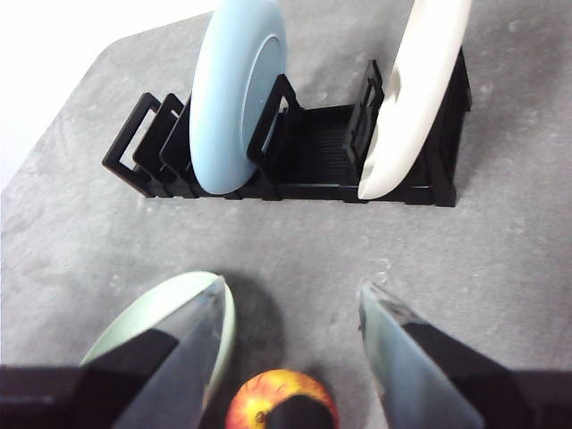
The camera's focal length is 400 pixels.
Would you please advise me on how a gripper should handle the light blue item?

Please grip it gently but firmly by its rim and lift it straight up so that it doesn't knock against anything nearby.

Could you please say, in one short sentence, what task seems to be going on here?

It looks as though a robot or hand-held gripper is tidying dishes by placing them in a rack, though the photo alone can't confirm it.

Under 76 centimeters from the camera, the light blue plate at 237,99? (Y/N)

Y

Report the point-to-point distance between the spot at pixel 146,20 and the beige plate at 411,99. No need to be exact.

~81 centimeters

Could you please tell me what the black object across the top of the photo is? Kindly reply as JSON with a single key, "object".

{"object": "dish rack"}

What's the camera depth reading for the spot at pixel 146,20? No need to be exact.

~85 centimeters

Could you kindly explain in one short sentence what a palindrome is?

A palindrome is a word or phrase that reads the same backwards as forwards, such as "level".

